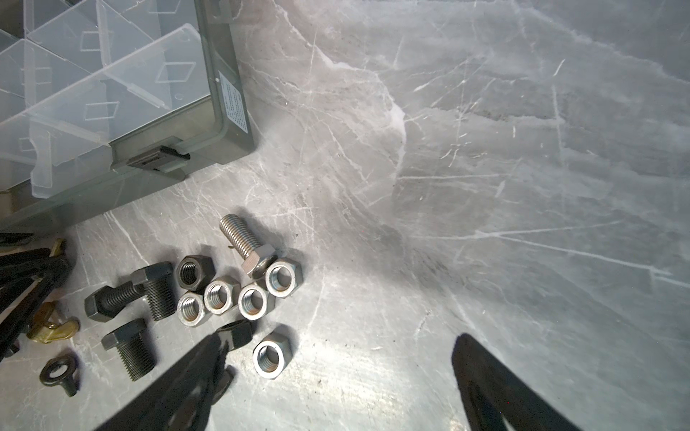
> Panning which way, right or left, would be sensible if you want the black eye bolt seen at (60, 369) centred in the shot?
left
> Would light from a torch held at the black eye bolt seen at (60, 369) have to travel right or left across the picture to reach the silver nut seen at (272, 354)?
right
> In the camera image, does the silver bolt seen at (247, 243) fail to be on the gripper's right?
yes
